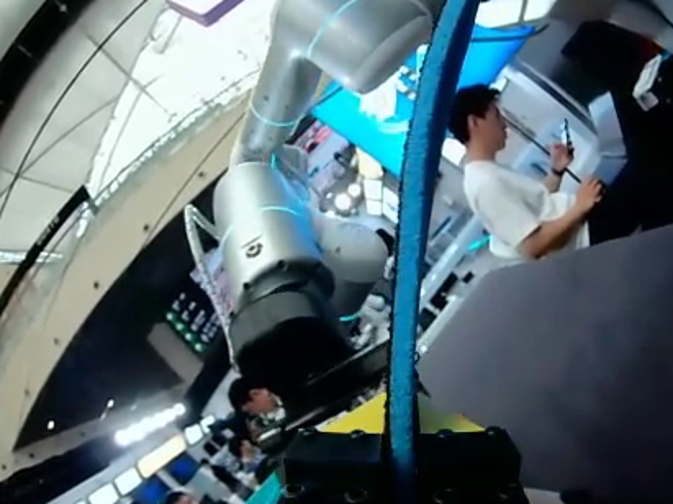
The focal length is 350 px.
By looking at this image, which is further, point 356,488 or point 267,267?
point 267,267

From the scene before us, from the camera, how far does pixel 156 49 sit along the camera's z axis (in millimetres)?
3595

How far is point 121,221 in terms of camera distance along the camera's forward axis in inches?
188.36

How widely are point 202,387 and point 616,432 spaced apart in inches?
246.36

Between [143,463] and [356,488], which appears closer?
[356,488]

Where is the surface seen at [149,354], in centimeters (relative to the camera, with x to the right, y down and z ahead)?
(-338.7, 172.5, 532.8)

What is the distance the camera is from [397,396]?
80mm

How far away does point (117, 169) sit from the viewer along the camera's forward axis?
14.627ft

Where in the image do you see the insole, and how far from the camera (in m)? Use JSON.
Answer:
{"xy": [408, 272], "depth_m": 0.078}

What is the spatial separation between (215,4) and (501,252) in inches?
85.48

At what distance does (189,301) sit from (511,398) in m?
6.11

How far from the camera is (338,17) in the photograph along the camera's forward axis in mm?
341

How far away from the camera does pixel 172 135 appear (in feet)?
15.77

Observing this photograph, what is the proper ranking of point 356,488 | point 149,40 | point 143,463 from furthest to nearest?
point 143,463, point 149,40, point 356,488

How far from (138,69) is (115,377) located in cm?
495.9

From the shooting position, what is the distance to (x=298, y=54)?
1.292ft

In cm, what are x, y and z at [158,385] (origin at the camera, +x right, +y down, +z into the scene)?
(-323.5, 223.9, 519.5)

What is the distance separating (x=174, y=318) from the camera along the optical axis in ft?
18.58
